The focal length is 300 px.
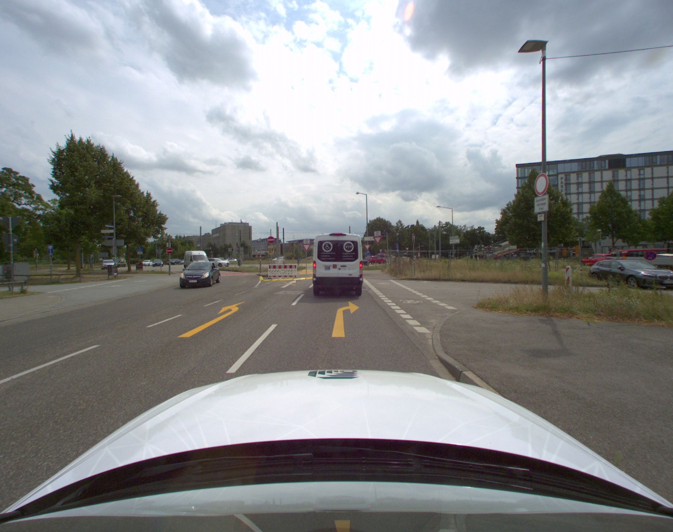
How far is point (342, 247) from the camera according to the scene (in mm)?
11314

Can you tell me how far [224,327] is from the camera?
6.81m

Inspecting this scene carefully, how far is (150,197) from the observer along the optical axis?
37203mm

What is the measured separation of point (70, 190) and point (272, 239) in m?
16.0

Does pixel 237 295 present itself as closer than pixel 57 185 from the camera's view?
Yes

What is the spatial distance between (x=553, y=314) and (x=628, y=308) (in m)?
1.37

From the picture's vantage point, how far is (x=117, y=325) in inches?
295

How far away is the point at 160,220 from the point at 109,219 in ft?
36.1

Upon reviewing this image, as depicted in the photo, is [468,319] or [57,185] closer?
[468,319]

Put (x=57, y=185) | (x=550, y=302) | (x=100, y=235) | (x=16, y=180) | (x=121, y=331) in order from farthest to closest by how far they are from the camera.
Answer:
(x=16, y=180)
(x=100, y=235)
(x=57, y=185)
(x=550, y=302)
(x=121, y=331)

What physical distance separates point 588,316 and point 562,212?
160 ft

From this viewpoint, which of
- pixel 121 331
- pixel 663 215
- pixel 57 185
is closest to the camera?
pixel 121 331

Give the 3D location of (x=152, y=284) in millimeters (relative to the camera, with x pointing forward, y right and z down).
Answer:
(19572, -12164, 1207)

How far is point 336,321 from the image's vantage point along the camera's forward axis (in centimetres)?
728

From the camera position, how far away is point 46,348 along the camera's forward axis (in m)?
5.56

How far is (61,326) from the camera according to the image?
742 cm

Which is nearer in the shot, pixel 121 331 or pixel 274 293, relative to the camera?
pixel 121 331

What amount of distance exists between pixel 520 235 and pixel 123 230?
5354 cm

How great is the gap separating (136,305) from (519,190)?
2198 inches

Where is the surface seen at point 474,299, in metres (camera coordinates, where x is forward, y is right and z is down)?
(11.48, 5.15, 1.22)

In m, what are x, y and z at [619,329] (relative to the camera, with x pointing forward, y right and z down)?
(5.80, 5.27, 1.16)

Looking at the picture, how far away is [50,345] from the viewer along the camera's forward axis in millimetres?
5655

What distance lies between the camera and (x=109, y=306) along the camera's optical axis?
10.8 meters
